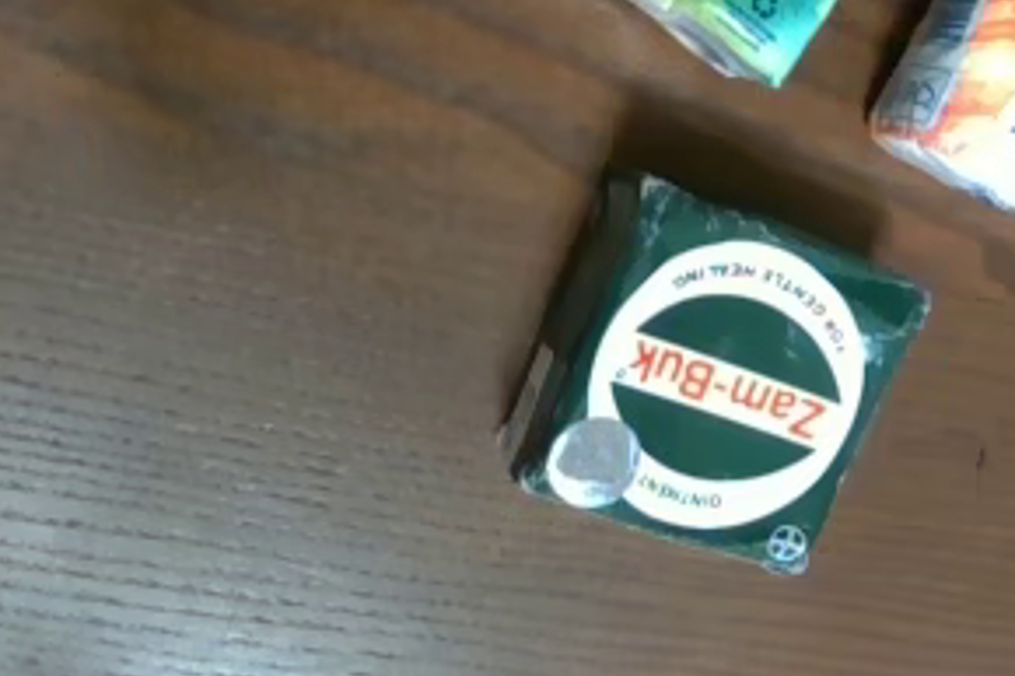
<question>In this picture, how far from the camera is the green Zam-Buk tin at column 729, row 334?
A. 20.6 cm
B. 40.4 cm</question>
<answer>A</answer>
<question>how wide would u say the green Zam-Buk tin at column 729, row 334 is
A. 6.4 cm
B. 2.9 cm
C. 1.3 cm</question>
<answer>A</answer>
